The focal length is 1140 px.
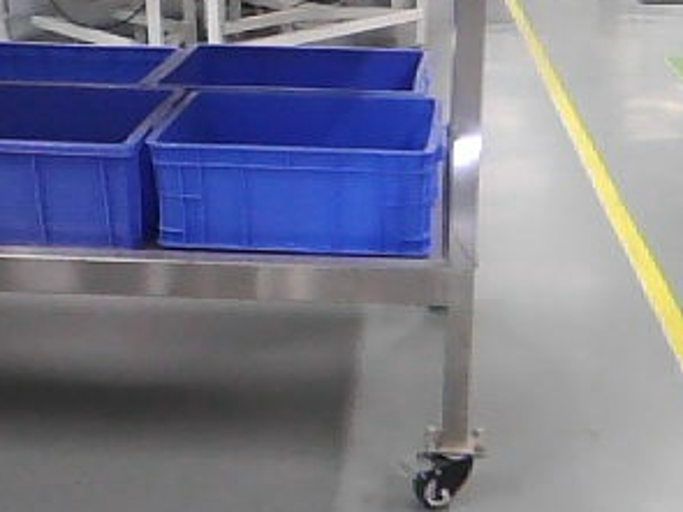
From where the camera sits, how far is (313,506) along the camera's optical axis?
61.28 inches

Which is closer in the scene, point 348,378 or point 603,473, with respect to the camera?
point 603,473

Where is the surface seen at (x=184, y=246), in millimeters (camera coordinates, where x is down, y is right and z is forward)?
(-11, -192, 1404)

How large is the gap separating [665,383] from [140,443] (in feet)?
2.879

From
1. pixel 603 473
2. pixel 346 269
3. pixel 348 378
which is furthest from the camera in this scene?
pixel 348 378

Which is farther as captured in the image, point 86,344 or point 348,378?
point 86,344

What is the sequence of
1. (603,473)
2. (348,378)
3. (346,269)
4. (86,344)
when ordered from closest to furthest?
(346,269) < (603,473) < (348,378) < (86,344)

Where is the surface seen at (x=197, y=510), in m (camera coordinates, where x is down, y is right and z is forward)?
(0.347, -0.195, 1.545)

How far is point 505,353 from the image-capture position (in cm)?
200.8

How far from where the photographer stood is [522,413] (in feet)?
5.965

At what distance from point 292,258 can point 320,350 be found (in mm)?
646

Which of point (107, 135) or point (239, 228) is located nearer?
point (239, 228)

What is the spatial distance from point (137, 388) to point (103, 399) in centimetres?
25.6

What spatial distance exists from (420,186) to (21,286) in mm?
633

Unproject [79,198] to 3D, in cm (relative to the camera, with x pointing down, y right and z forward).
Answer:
(-6.9, -31.2, 138.7)

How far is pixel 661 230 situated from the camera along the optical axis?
2.611 metres

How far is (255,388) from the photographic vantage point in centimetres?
187.1

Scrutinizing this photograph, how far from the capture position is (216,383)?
1885 mm

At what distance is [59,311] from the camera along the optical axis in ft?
7.972

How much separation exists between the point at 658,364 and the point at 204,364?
788 millimetres

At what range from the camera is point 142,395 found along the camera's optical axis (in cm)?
184.3

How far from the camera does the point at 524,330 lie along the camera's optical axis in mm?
2088

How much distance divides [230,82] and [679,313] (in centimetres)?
96.1
